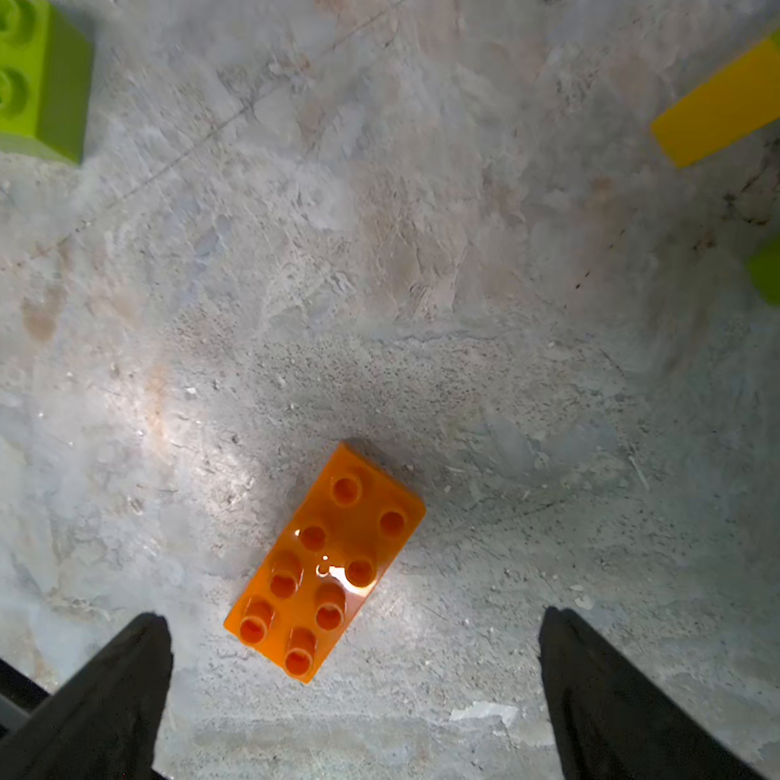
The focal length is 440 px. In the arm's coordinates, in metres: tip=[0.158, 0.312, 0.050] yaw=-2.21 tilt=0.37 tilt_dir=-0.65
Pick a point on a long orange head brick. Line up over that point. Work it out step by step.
Long orange head brick: pixel (358, 515)
Going straight down, the gripper lands at: (348, 561)
Error right in the image ≈ 0.003 m
Error up in the image ≈ 0.012 m
Image right, in the arm's axes = (cos(yaw), sin(yaw)) = (cos(-2.21), sin(-2.21)) = (-0.597, -0.803)
Image up, in the arm's axes = (-sin(yaw), cos(yaw)) = (0.803, -0.597)
Move = error right · image right + error up · image up = 0.003 · (-0.597, -0.803) + 0.012 · (0.803, -0.597) = (0.008, -0.010) m
Goal = tip + move = (0.158, 0.312) + (0.008, -0.010) = (0.166, 0.302) m
Distance to move = √(0.008² + (-0.010)²) = 0.013 m
Lined up before moving (within 0.02 m)? 0.013 < 0.02, so yes
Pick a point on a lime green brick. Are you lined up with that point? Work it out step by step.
Lime green brick: pixel (3, 66)
Going straight down, the gripper lands at: (348, 561)
Error right in the image ≈ -0.088 m
Error up in the image ≈ 0.123 m
Image right, in the arm's axes = (cos(yaw), sin(yaw)) = (cos(-2.21), sin(-2.21)) = (-0.597, -0.803)
Image up, in the arm's axes = (-sin(yaw), cos(yaw)) = (0.803, -0.597)
Move = error right · image right + error up · image up = -0.088 · (-0.597, -0.803) + 0.123 · (0.803, -0.597) = (0.151, -0.003) m
Goal = tip + move = (0.158, 0.312) + (0.151, -0.003) = (0.309, 0.309) m
Distance to move = √(0.151² + (-0.003)²) = 0.151 m
Lined up (within 0.02 m)? 0.151 ≥ 0.02, so no
